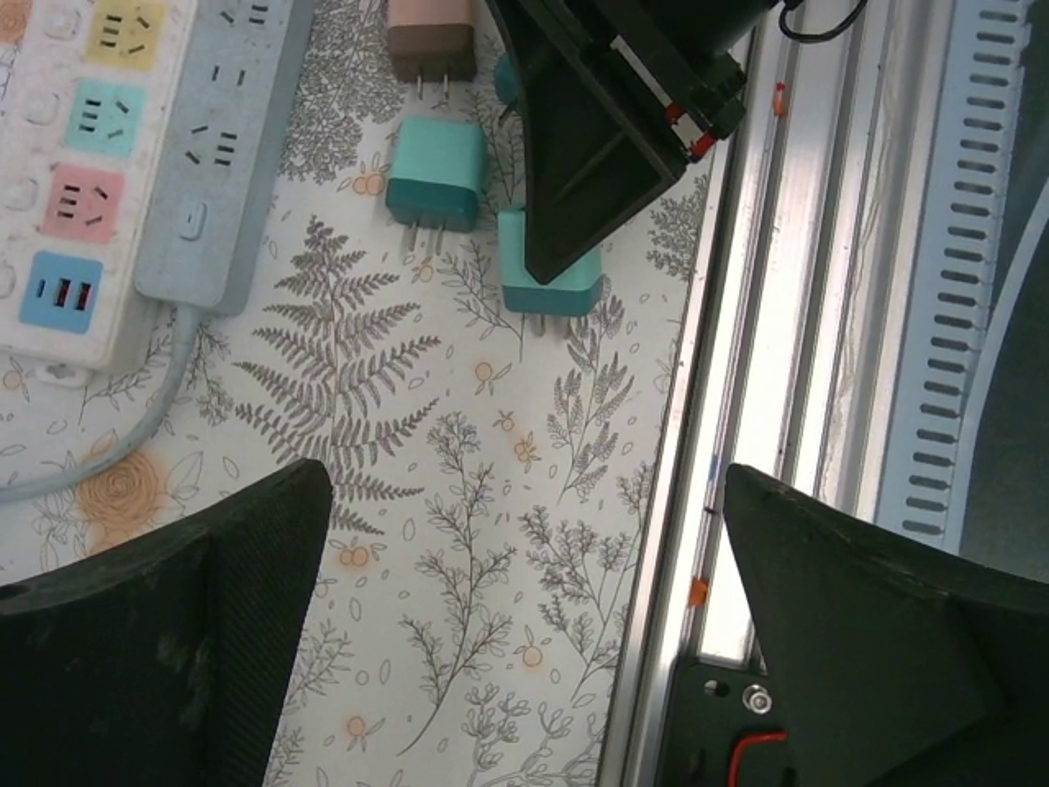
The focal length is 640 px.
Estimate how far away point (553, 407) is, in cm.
31.0
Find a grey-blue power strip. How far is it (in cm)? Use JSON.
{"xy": [223, 143], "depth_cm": 29.6}
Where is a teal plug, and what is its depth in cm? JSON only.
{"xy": [435, 184], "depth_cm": 29.2}
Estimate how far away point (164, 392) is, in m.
0.308
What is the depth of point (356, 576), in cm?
30.6
